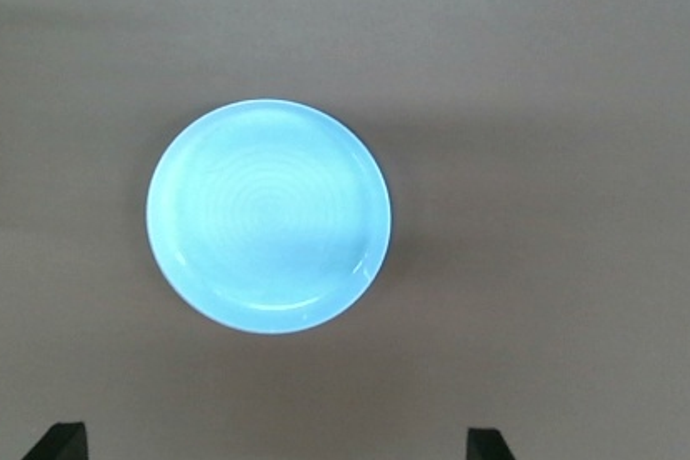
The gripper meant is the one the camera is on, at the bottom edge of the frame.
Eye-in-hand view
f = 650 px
Please state the horizontal and vertical adjustment that aligns the gripper's axis with the plate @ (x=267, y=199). A rough figure will do. The horizontal and vertical correction to target the plate is 3cm left and 3cm up.
What's the forward offset of the plate from the fingertips along the tool axis? A rough figure will do. The approach depth from the fingertips to the plate is about 35cm.
